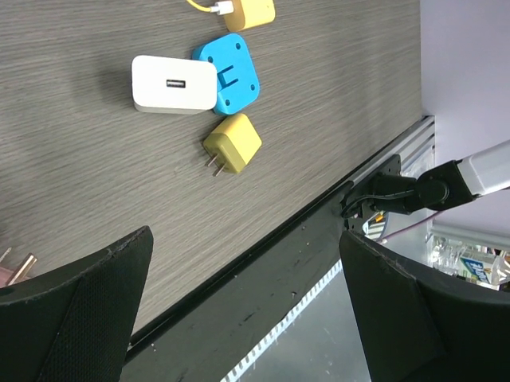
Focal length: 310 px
Q: How far is the white plug at (x=169, y=85) from me, looking through this camera?
A: 8.0 inches.
Q: Is the blue square plastic plug at (x=227, y=52) at a distance of less than 12 inches from the tips of the gripper fingers? (yes/no)
A: Yes.
Q: Gripper pointing at the small yellow plug at (x=233, y=143) with under 2 inches of offset from its axis? (yes/no)
A: No.
Q: How far is the small yellow plug at (x=233, y=143) from where the picture was taken?
A: 11.3 inches.
Q: right shift needed to reach the white plug at (x=169, y=85)? (yes/no)
A: No.
